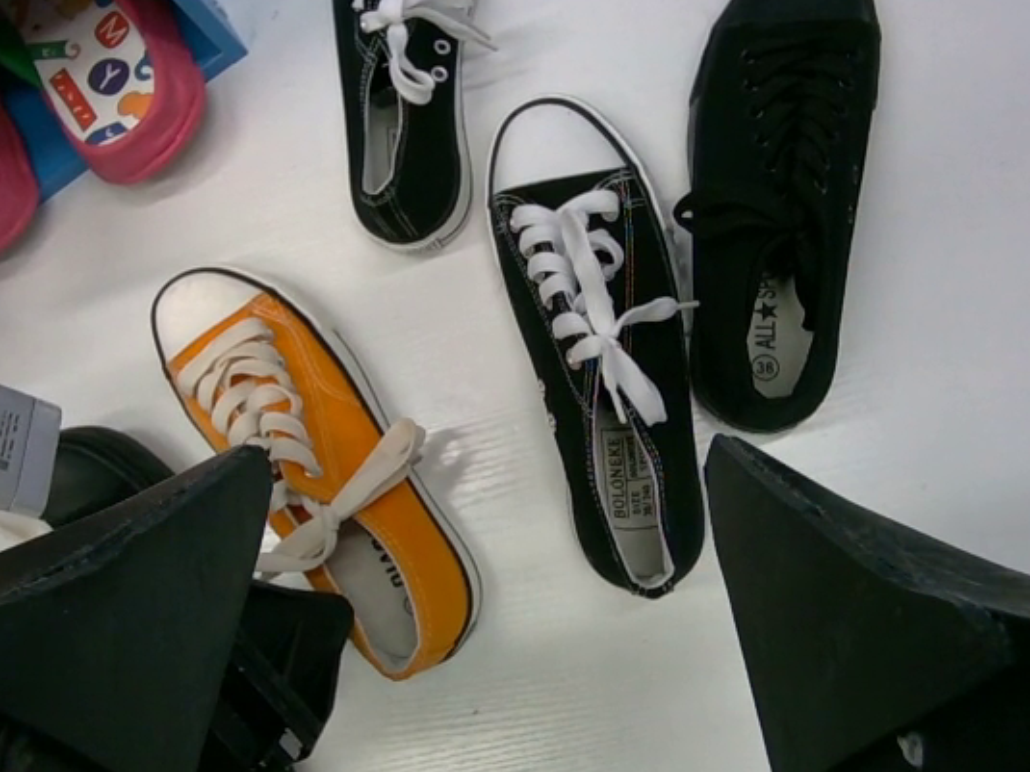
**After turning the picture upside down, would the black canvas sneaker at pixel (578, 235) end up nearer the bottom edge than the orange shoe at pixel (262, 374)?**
yes

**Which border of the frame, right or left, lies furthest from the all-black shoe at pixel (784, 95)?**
left

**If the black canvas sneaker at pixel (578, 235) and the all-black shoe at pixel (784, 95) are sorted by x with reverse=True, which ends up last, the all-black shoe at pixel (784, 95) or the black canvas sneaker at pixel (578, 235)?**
the black canvas sneaker

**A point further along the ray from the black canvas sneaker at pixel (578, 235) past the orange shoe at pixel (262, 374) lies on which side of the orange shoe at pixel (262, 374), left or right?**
left

